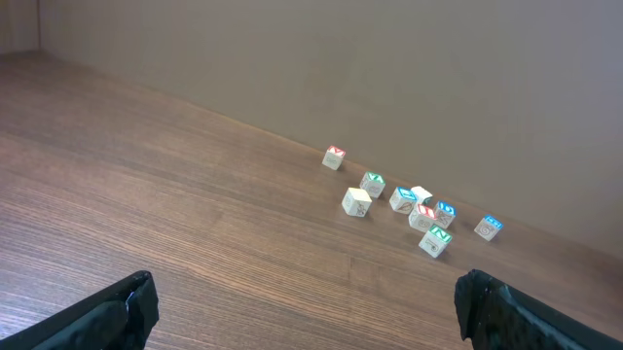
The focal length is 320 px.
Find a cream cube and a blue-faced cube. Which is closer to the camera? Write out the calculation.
Cream cube: at (435, 241), depth ≈ 44.4 cm
Blue-faced cube: at (403, 200), depth ≈ 51.5 cm
Depths: 44.4 < 51.5
Answer: cream cube
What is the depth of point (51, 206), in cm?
29.7
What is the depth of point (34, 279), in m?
0.237
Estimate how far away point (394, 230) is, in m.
0.471
